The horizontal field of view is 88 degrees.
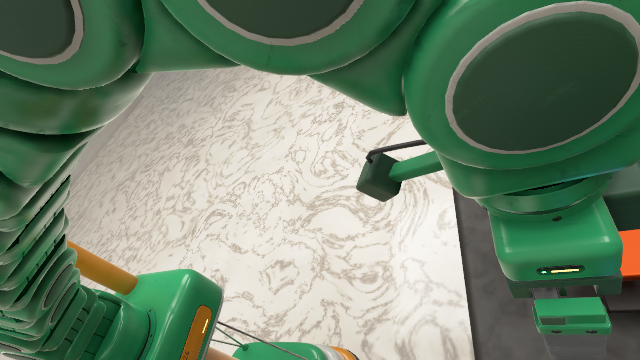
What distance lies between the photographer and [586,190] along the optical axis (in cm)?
13.9

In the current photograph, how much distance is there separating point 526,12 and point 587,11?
0.043 feet

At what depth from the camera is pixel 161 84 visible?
6338 millimetres

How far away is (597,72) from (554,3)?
23 millimetres

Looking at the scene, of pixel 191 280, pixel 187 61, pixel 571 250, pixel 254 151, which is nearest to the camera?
pixel 187 61

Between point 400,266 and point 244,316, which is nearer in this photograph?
point 400,266

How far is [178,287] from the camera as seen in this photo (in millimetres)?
758

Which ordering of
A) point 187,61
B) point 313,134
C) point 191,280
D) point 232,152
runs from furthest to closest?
point 232,152, point 313,134, point 191,280, point 187,61

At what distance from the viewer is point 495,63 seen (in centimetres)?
8.9

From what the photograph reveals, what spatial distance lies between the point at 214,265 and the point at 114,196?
239.0 centimetres

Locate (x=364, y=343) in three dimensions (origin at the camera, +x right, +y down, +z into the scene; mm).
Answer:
(179, 659, 1348)

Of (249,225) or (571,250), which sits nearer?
(571,250)

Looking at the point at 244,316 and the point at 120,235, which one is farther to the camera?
the point at 120,235

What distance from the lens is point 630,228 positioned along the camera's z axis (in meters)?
0.18

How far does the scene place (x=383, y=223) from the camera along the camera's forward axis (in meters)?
1.68

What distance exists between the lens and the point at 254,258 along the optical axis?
1.99 meters

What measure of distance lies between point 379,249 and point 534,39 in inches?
61.93

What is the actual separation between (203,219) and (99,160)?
361.0 centimetres

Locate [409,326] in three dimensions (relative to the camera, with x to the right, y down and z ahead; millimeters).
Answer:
(349, 571, 1303)

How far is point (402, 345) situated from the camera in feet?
4.17

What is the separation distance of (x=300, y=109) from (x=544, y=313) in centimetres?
282.6

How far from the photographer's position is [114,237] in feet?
10.26

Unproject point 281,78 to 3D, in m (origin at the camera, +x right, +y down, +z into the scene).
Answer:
(-0.410, -1.081, 3.560)
